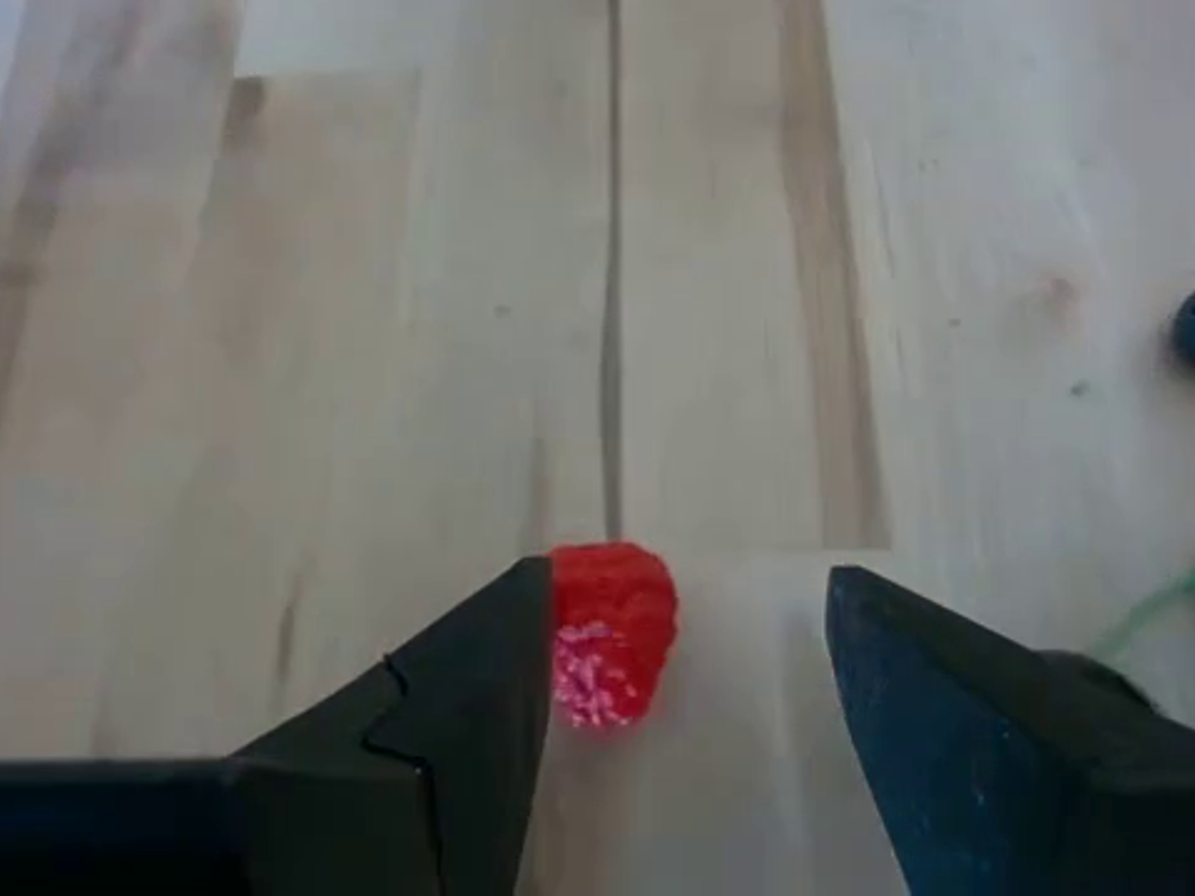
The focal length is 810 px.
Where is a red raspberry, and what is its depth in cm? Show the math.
Position in the image: (611, 633)
Edge pixels: (611, 543), (615, 727)
Span in the image = sqrt((615 - 611)^2 + (727 - 543)^2) = 184 px
Actual span ≈ 2.6 cm
Depth = focal length * actual span / span in the image = 810 * 2.6 / 184 = 11.4 cm
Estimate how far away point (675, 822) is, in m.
0.118
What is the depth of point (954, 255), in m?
0.147
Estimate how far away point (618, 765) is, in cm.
12.1
